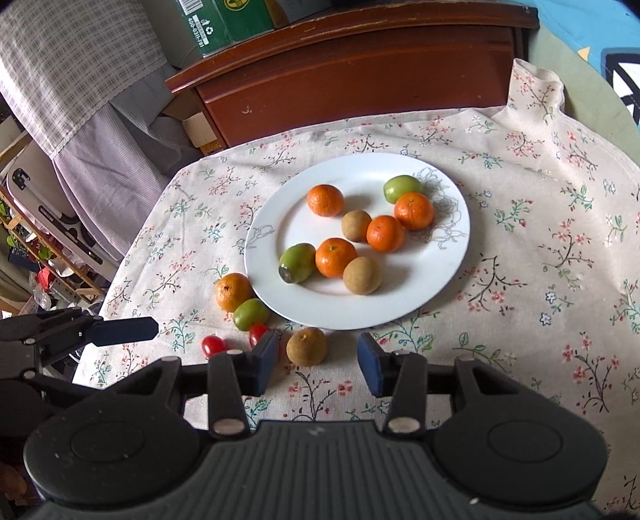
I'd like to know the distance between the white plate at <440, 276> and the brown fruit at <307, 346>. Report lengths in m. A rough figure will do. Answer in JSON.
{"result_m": 0.11}

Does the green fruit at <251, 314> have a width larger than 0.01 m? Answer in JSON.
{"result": true}

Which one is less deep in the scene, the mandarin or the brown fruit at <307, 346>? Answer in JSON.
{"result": "brown fruit"}

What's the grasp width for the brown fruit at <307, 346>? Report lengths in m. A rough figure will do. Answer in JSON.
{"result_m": 0.03}

